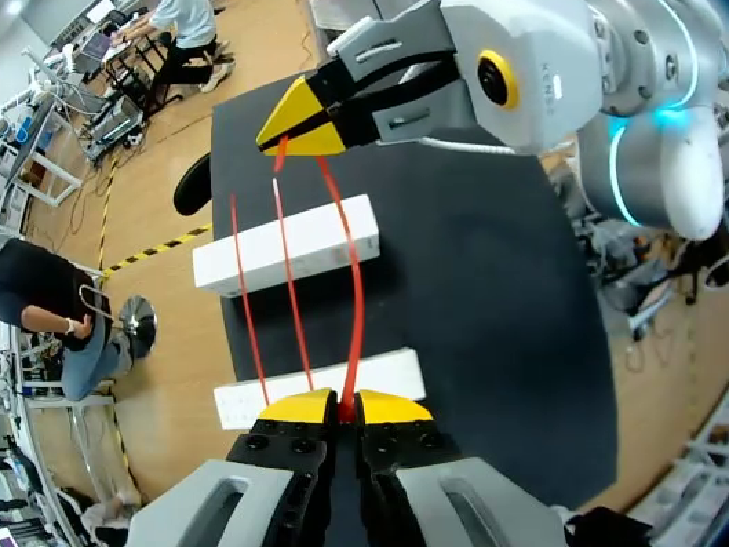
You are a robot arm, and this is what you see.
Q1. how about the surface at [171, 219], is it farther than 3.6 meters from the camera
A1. No

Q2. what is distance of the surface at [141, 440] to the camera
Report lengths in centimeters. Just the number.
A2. 115.6

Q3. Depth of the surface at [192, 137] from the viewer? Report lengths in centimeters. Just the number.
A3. 157.6

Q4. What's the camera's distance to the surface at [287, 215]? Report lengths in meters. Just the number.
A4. 0.519

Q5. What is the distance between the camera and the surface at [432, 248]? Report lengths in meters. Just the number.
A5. 0.487

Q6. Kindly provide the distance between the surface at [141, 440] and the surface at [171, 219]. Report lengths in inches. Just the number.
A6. 54.6

